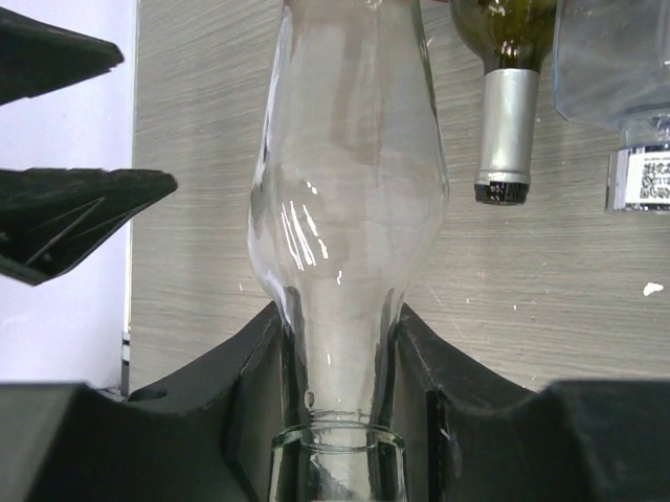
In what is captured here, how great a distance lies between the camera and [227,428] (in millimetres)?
69

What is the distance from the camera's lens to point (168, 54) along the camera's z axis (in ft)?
1.893

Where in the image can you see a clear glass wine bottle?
(348, 200)

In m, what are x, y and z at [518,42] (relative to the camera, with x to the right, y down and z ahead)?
(0.094, -0.106, 0.228)

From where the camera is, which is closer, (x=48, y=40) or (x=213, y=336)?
(x=48, y=40)

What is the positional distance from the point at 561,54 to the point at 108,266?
0.665 m

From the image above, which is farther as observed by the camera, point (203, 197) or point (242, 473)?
point (203, 197)

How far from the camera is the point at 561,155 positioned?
300 mm

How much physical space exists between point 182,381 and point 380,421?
50mm

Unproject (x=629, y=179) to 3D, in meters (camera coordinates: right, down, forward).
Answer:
(0.096, -0.023, 0.144)

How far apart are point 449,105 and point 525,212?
0.103 m

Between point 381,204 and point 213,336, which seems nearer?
point 381,204

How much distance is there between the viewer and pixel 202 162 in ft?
1.741

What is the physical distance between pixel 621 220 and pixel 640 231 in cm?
1.3

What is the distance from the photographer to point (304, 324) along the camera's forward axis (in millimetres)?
110

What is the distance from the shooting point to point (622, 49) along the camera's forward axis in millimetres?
136

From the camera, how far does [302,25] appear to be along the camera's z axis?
0.397ft

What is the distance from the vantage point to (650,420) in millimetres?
31
